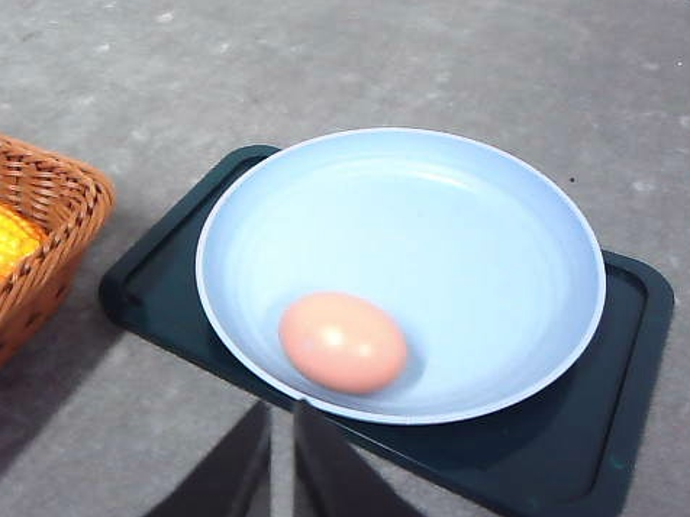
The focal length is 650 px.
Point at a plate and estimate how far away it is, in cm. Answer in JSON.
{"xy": [432, 226], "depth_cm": 36.8}
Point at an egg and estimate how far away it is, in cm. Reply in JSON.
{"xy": [339, 339], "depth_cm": 27.8}
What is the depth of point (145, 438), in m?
0.295
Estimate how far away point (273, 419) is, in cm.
11.4
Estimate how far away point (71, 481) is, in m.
0.282
